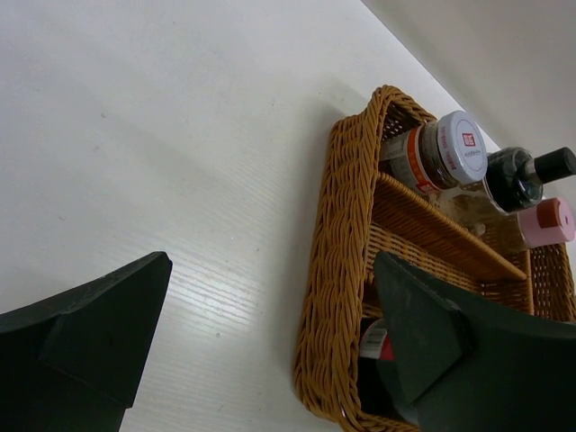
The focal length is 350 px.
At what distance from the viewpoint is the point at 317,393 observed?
242mm

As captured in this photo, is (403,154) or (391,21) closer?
(403,154)

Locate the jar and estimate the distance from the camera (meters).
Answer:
(445, 153), 0.276 meters

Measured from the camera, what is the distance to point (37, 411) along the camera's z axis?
7.4 cm

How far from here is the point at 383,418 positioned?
0.730ft

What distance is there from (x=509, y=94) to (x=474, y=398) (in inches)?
24.19

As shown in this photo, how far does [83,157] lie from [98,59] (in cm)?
7.2

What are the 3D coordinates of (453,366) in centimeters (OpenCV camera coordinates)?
(4.0, 3.4, 8.1)

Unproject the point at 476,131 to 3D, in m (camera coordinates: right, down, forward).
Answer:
(0.170, -0.078, 0.303)

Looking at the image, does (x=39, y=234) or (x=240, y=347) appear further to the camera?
(x=240, y=347)

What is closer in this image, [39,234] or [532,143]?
[39,234]

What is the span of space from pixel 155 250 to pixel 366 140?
7.11 inches

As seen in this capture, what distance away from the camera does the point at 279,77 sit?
1.077ft

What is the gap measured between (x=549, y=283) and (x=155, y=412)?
518 millimetres

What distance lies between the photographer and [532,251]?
1.656 ft

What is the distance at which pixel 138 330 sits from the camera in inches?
4.74

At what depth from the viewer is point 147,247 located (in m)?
0.22

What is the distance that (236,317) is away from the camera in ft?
0.81
